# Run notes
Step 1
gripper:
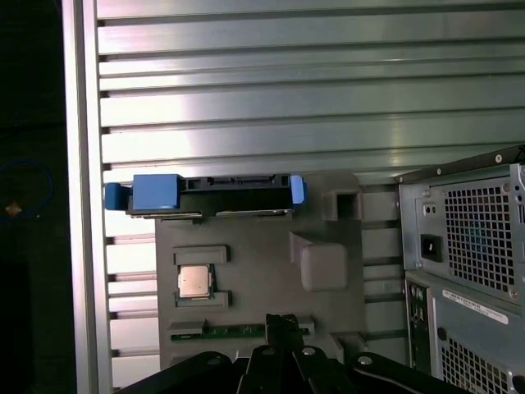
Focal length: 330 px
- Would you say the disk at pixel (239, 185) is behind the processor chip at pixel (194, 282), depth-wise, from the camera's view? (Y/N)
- N
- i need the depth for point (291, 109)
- 352 mm
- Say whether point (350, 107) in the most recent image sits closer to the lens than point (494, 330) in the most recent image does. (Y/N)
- N
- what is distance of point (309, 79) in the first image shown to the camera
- 354 mm
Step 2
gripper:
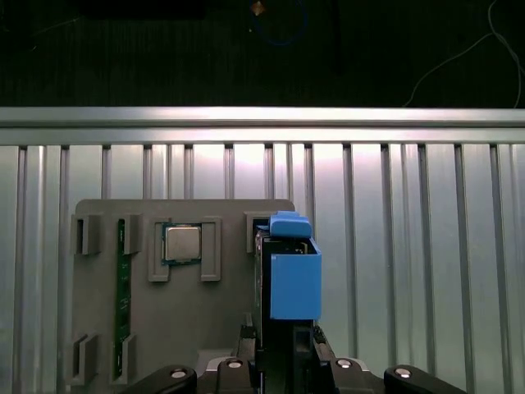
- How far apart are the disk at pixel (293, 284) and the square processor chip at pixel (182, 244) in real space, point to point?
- 191 mm
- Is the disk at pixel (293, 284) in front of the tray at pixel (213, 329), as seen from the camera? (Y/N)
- Y
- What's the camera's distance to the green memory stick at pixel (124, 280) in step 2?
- 287 mm
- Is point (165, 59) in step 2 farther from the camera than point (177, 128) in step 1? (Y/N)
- Y
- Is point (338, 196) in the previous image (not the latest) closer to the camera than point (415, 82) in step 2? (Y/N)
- Y
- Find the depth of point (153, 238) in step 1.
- 344 mm
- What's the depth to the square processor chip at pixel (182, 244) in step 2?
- 296 mm
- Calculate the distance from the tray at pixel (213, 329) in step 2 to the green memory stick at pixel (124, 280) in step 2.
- 93 mm
